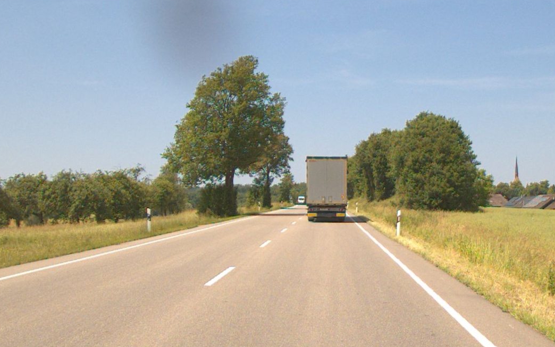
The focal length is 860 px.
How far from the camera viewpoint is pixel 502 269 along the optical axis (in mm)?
21614

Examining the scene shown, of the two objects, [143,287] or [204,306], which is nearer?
[204,306]

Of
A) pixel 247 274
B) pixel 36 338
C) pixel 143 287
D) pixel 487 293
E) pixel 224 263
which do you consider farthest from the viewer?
pixel 224 263

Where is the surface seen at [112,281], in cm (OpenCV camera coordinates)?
(-299, 188, 1590)

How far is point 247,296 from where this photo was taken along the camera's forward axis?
13.5 metres

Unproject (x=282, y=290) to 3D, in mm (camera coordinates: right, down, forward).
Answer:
(82, 1851, 14267)

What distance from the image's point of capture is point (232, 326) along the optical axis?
10366 mm

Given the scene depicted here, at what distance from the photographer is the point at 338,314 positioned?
11.4m

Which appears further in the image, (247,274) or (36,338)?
(247,274)

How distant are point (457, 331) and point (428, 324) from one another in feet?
2.33

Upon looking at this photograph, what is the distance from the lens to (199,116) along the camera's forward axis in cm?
7436

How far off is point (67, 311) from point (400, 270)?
8.42m

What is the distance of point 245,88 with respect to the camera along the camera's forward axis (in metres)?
73.6

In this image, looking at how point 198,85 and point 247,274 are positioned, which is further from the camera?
point 198,85

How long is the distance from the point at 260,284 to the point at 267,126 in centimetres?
6013

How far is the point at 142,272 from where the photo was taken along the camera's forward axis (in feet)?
58.8

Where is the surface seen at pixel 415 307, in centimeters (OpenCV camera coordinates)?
(197, 182, 1212)

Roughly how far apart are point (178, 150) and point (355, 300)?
6326cm

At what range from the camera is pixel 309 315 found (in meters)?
11.2

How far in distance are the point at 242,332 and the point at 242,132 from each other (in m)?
64.3

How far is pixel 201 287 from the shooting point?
1480 cm

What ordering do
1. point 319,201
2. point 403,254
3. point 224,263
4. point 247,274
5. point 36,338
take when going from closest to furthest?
point 36,338, point 247,274, point 224,263, point 403,254, point 319,201

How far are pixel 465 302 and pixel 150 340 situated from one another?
214 inches
